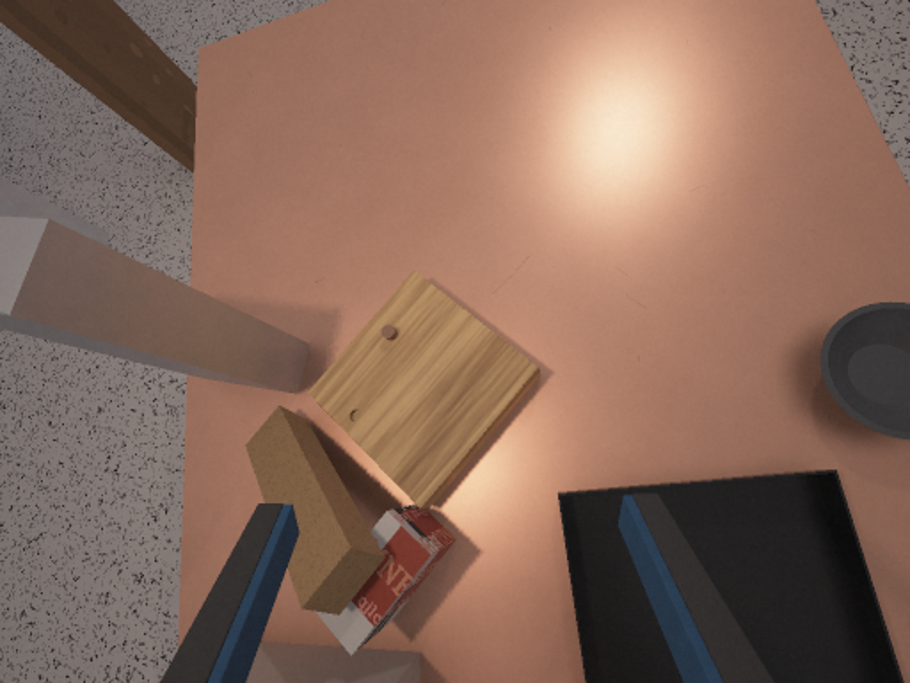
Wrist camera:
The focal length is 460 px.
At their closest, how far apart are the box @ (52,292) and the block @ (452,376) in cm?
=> 2.8
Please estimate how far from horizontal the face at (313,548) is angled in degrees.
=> 29
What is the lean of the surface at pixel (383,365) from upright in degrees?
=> 90
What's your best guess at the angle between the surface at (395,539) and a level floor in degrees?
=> 0
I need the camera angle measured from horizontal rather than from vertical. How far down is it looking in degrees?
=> 70
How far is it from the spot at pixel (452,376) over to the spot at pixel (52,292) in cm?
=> 24.8
